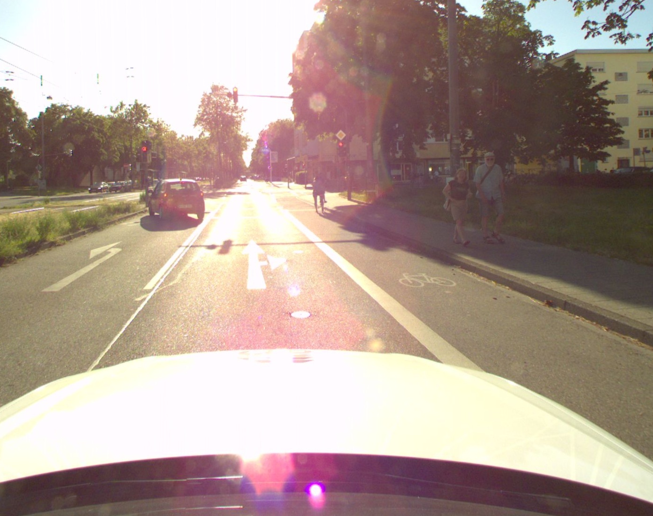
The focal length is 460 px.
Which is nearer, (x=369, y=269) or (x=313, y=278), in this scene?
(x=313, y=278)

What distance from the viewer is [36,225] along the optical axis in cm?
972

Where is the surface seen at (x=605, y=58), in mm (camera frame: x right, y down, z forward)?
(33898, -24254, 57334)

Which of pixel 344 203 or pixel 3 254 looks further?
pixel 344 203

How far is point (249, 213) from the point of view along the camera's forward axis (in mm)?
18236

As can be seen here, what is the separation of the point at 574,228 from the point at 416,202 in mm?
10091

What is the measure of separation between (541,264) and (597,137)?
32.0 metres

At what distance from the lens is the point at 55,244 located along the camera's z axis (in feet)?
32.7

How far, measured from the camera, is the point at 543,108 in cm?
2301

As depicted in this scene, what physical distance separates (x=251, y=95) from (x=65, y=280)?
18309 millimetres

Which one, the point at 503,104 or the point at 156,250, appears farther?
the point at 503,104

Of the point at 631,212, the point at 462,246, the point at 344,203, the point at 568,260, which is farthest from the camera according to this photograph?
the point at 344,203

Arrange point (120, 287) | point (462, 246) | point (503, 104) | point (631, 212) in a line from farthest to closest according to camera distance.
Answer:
1. point (503, 104)
2. point (631, 212)
3. point (462, 246)
4. point (120, 287)

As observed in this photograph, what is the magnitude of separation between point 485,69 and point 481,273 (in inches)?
838

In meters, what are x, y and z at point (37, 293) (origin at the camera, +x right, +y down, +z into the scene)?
(-3.95, 0.50, 5.94)

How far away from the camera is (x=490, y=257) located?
26.8 ft

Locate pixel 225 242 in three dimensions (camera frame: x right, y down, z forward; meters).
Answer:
(-2.41, -0.34, 10.57)

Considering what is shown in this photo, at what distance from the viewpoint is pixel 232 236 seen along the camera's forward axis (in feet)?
38.3

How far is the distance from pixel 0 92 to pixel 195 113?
120ft

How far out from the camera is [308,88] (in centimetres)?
2506

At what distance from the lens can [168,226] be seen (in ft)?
45.5

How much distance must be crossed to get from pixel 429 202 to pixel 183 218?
9754 mm

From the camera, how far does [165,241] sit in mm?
10789
